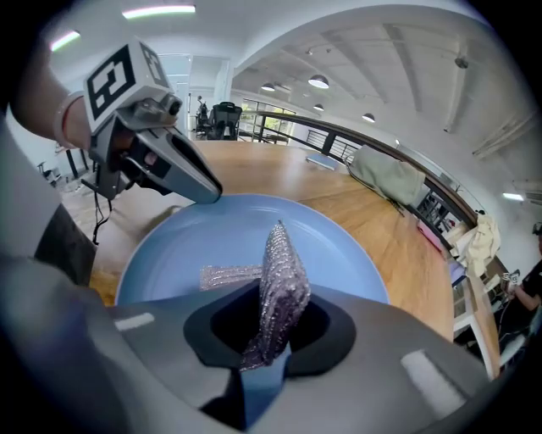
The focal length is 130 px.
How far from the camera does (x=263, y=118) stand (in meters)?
1.633

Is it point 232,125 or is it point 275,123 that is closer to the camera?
point 232,125

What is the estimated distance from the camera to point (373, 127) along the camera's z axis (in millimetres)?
3635

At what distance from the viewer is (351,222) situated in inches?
9.66

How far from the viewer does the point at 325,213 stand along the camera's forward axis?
247 mm

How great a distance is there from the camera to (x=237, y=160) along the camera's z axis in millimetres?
361

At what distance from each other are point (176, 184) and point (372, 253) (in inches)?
11.81

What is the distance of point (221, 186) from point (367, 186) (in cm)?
61.0

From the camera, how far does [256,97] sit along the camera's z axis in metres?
4.248

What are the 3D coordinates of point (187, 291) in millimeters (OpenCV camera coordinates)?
(-76, 68, 95)

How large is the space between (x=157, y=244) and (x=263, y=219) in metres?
0.129

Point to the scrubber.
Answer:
[284, 272]

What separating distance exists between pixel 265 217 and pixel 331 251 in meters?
0.098

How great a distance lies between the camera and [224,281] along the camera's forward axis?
0.365 ft

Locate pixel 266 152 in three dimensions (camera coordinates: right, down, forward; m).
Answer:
(-0.019, -0.271, 0.500)

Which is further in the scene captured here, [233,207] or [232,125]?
[232,125]

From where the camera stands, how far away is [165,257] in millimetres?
107

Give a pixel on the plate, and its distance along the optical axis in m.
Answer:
(186, 247), 0.122 m

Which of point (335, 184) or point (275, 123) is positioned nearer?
point (335, 184)
